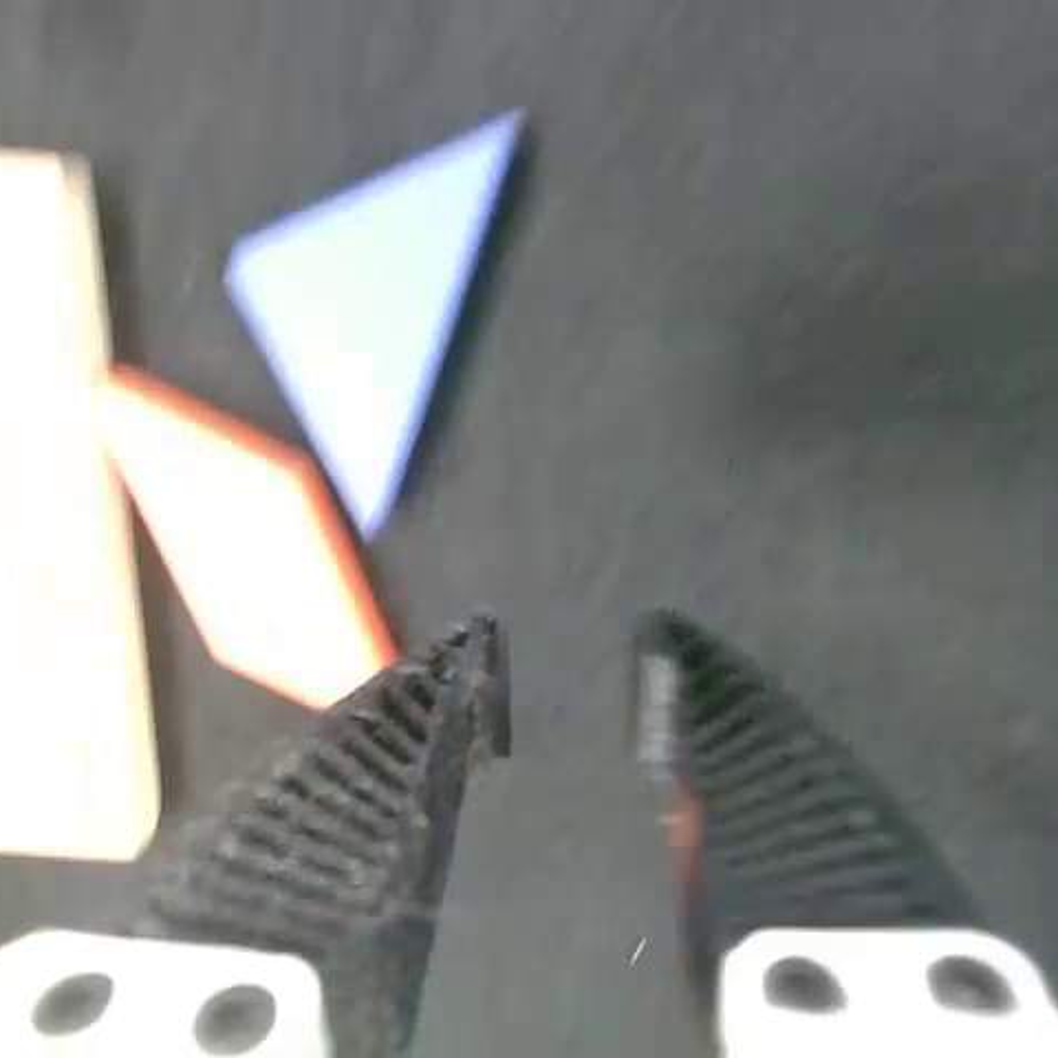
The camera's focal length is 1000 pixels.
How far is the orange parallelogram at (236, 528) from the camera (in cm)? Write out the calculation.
True size ≈ 3.1 cm
Edges: (163, 566), (324, 483)
Size in pixels = √((324 − 163)² + (566 − 483)²) = 181 px
Depth = focal length × true size ÷ size in pixels = 1000 × 3.1 ÷ 181 = 17.1 cm
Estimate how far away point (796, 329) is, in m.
0.15
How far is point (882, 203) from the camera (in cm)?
14.5
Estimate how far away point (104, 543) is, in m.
0.16
